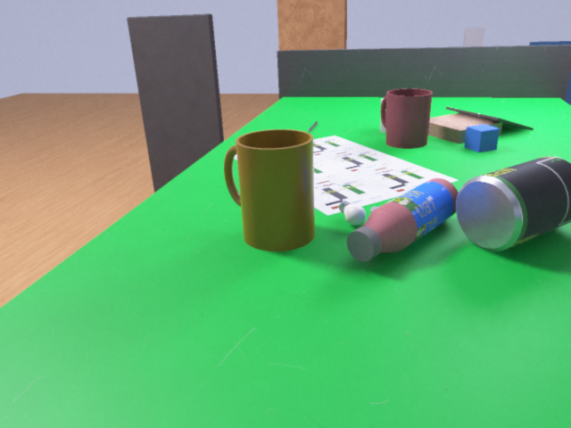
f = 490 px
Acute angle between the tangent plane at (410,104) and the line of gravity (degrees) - 1°
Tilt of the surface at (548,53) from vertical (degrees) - 0°
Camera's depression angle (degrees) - 24°
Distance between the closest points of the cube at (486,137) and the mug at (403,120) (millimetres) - 59 millimetres
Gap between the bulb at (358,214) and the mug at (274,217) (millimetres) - 37 millimetres
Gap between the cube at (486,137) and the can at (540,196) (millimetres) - 235 millimetres
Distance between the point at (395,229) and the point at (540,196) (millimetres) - 135 millimetres
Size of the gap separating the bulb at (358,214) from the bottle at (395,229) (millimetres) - 27 millimetres
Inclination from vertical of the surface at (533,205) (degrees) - 25°
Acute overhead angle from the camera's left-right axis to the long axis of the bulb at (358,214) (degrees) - 70°
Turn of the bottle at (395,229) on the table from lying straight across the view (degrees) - 46°
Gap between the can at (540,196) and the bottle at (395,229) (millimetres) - 11 millimetres
